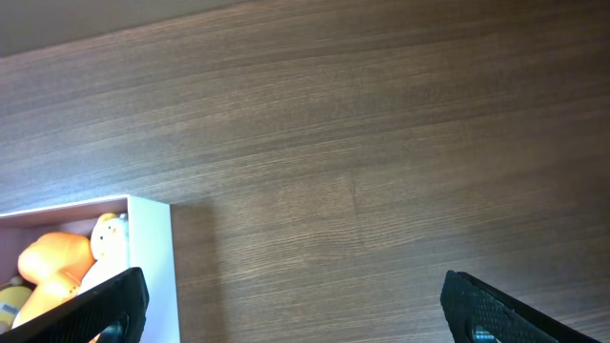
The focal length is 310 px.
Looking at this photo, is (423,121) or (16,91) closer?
(423,121)

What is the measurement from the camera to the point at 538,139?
0.40 meters

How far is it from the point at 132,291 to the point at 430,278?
35.5 cm

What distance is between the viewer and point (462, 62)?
42.8 cm

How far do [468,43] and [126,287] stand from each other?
0.50 metres

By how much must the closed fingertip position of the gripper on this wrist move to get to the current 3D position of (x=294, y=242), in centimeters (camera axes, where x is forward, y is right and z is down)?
(28.4, -0.9, 5.3)

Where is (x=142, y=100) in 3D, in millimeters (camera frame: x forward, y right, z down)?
(431, -224, -98)

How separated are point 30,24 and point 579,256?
761 mm

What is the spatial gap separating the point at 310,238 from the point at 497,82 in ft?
1.08

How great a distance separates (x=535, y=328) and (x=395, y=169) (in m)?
0.34

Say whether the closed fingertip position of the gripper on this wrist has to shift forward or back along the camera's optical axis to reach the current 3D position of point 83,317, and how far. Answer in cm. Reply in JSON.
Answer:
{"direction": "back", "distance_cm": 2.8}

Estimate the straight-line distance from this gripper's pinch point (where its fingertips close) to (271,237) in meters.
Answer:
0.29

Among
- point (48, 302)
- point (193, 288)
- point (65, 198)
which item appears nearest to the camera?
point (48, 302)

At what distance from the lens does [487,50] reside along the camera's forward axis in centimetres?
43.1

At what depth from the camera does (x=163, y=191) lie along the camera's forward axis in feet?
1.31

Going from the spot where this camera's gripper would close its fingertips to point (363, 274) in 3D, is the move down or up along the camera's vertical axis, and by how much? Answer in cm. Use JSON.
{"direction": "down", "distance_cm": 9.0}

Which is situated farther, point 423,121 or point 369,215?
point 423,121

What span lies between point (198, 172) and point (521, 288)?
16.42 inches

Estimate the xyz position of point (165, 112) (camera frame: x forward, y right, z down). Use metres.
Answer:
(0.425, -0.189, -0.079)

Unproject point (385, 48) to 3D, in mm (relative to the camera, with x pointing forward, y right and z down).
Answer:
(437, 118, -174)

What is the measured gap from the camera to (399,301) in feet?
1.18

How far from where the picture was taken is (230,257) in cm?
37.7

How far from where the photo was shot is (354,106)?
418mm

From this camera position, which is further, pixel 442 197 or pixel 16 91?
pixel 16 91

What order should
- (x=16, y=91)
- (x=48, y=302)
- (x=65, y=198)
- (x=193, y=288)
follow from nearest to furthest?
(x=48, y=302), (x=193, y=288), (x=65, y=198), (x=16, y=91)

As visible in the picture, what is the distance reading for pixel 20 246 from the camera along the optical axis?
0.38 meters

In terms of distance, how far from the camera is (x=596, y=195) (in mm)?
379
